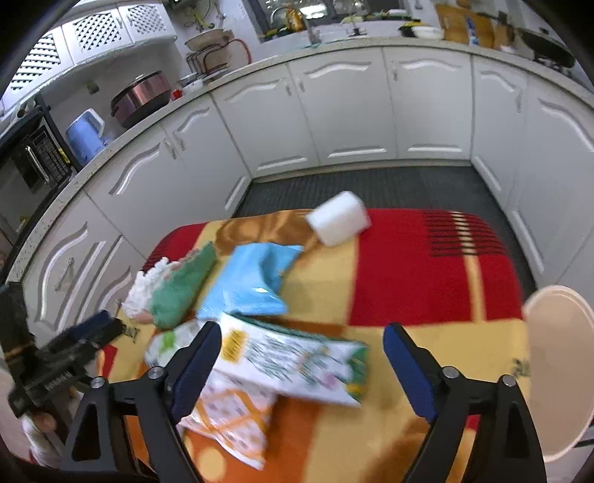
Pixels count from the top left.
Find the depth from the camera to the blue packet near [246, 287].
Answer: 20.1 cm
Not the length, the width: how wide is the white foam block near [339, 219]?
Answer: 6.0 cm
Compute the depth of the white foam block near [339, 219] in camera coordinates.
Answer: 23.4 cm
